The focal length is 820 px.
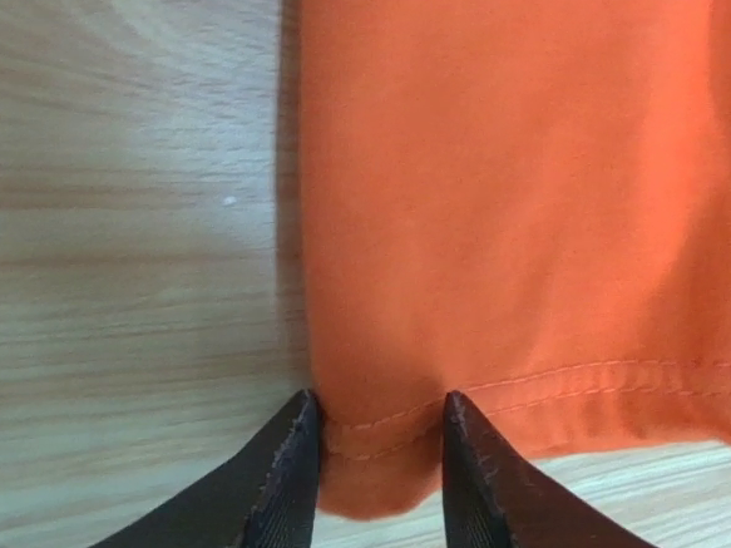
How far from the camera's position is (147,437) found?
140mm

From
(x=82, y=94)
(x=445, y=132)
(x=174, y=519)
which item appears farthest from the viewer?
(x=445, y=132)

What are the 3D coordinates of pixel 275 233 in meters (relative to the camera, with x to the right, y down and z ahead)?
(-0.015, -0.007, 0.140)

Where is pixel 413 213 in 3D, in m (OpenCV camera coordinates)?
(0.008, -0.011, 0.145)

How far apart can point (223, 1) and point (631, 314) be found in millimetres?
105

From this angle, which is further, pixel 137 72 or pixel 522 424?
pixel 522 424

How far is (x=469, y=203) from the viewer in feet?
0.492

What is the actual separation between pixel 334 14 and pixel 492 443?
71mm

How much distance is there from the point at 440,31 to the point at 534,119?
2.6 centimetres

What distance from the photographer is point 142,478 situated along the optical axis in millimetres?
142

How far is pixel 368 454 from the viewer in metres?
0.153

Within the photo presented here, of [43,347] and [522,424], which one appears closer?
[43,347]

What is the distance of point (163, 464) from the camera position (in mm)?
143

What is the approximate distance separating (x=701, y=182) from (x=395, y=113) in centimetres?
7.5

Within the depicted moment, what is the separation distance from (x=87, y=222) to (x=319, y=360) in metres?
0.046

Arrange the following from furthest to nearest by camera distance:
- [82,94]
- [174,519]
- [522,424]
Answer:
1. [522,424]
2. [82,94]
3. [174,519]

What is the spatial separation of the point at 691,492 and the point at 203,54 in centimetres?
16.5

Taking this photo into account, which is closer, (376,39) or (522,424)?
(376,39)

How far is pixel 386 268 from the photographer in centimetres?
14.5

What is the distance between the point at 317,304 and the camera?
14.3 cm

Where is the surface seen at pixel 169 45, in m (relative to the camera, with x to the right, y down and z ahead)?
(-0.029, -0.034, 0.124)

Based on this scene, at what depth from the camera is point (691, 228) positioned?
0.573 feet

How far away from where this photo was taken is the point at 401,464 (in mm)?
157
